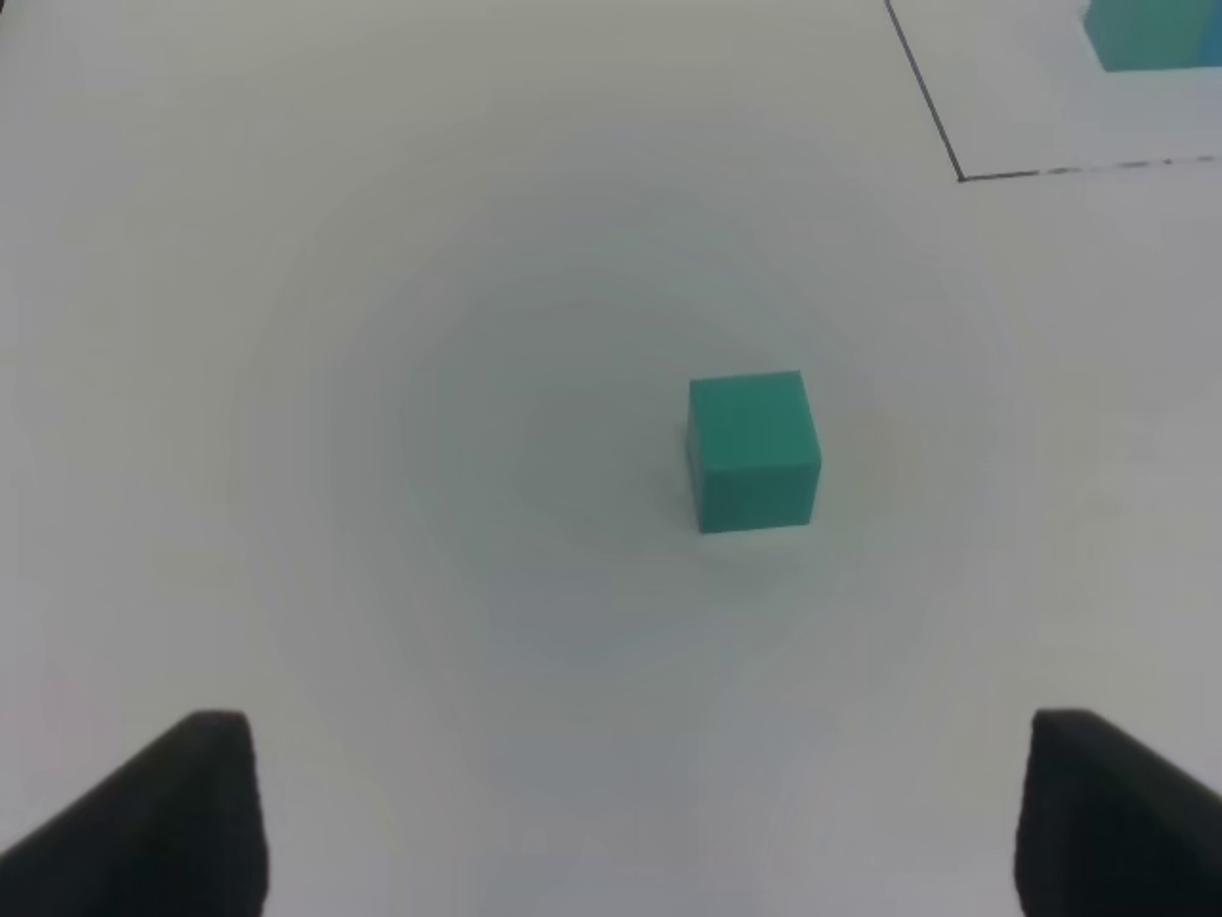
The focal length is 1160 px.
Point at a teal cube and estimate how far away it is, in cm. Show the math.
Pixel: (755, 449)
Endpoints: (747, 374), (760, 529)
Size in the image = √((760 - 747)² + (529 - 374)²) = 156 px
Physical size ≈ 5.6 cm
Depth = focal length · physical size / size in the image = 1160 · 5.6 / 156 = 41.6 cm
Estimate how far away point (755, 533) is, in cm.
42.4
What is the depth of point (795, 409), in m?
0.403
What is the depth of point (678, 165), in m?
0.539
